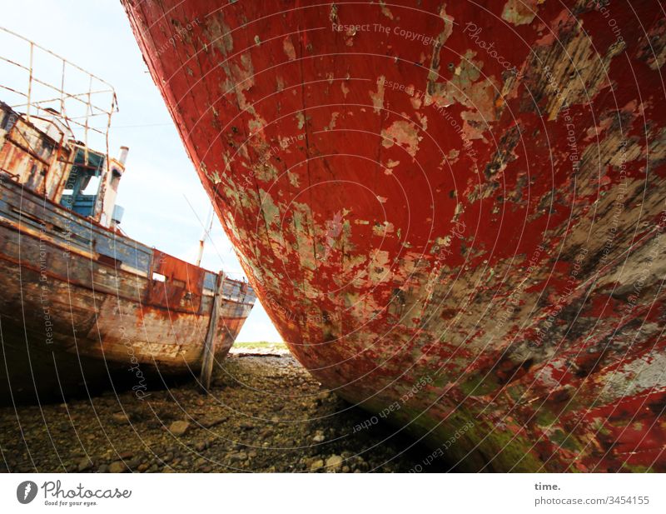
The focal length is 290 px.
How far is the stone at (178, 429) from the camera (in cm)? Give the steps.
Edges: (168, 428), (189, 428)
Physical span: about 26.7 cm
Span in the image = 189 - 168 = 21 px
Distance = focal length * physical span / span in the image = 290 * 26.7 / 21 = 368.7 cm
